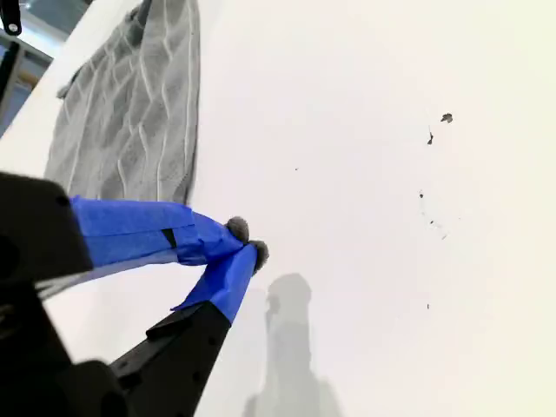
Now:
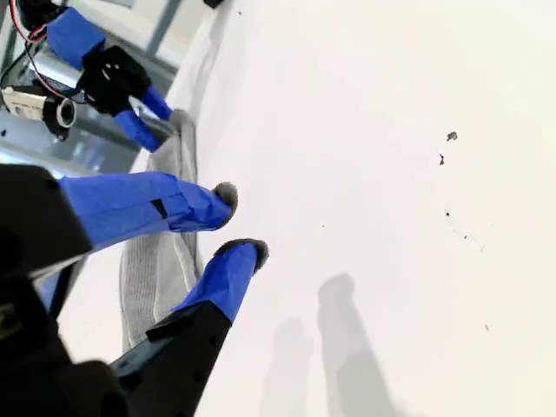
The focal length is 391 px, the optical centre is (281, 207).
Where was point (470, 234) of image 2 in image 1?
[438, 220]
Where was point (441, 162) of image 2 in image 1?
[429, 142]
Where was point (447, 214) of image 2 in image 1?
[421, 195]
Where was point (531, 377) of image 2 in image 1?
[457, 359]
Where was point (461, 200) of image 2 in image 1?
[439, 186]
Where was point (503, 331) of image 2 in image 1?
[444, 315]
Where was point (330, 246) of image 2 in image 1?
[298, 191]
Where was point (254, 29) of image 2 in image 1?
out of view
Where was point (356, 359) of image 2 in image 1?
[304, 303]
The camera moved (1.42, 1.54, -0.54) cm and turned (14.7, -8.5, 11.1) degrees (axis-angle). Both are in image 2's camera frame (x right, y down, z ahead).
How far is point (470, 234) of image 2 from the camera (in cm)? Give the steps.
Same point in image 1: (438, 220)
Lens distortion: small
Corrected for the turn = (438, 220) rotated by (-14.7, 8.5, -11.1) degrees = (527, 287)
Shift in x = 527 − 470 = 57 px
Pixels from centre = 527 − 281 = 246 px
Depth = (focal length × move right − pixels from centre × move ahead) ÷ shift = (391 × 1.42 − 246 × (-0.54)) ÷ 57 = (555.22 − (-132.84)) ÷ 57 = 688.06 ÷ 57 = 12.1 cm
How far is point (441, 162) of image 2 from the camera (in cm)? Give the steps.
Same point in image 1: (429, 142)
Lens distortion: small
Corrected for the turn = (429, 142) rotated by (-14.7, 8.5, -11.1) degrees = (489, 207)
Shift in x = 489 − 441 = 48 px
Pixels from centre = 489 − 281 = 208 px
Depth = (focal length × move right − pixels from centre × move ahead) ÷ shift = (391 × 1.42 − 208 × (-0.54)) ÷ 48 = (555.22 − (-112.32)) ÷ 48 = 667.54 ÷ 48 = 13.9 cm
